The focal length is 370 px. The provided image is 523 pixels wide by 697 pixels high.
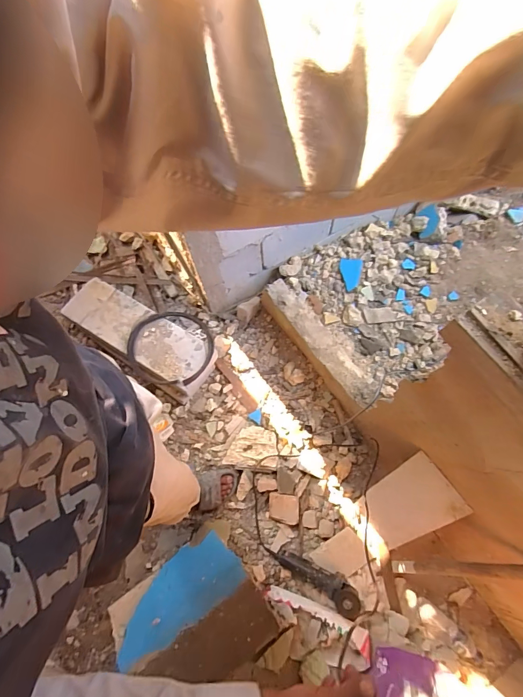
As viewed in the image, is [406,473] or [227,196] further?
[406,473]

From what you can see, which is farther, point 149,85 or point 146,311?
point 146,311

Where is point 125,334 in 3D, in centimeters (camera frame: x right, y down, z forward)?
(-52.7, -5.2, 145.6)

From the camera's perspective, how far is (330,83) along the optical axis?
15.6cm

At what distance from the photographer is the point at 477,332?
1.820ft

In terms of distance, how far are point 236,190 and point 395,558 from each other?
1353mm

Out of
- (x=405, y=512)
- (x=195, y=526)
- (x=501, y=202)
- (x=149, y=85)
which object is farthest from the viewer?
(x=501, y=202)

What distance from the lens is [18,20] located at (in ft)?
0.48

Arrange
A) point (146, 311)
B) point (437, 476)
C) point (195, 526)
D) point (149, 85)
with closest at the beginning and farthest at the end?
point (149, 85), point (437, 476), point (195, 526), point (146, 311)

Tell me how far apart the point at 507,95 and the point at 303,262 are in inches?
58.78

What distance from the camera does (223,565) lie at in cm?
118.4

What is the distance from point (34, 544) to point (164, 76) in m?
0.27

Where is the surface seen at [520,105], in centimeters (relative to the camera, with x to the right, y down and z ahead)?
(10.3, -9.6, 14.4)

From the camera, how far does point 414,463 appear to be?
101.4 cm

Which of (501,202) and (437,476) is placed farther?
(501,202)

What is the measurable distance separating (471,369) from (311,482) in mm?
873

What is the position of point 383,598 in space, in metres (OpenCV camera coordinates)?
(0.409, 0.839, 1.171)

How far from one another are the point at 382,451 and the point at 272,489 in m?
0.42

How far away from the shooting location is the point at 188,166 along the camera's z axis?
7.66 inches

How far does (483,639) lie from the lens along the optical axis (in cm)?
112.4

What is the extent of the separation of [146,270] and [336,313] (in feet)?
2.93

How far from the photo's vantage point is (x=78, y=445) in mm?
264

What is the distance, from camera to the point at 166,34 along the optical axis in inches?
6.17
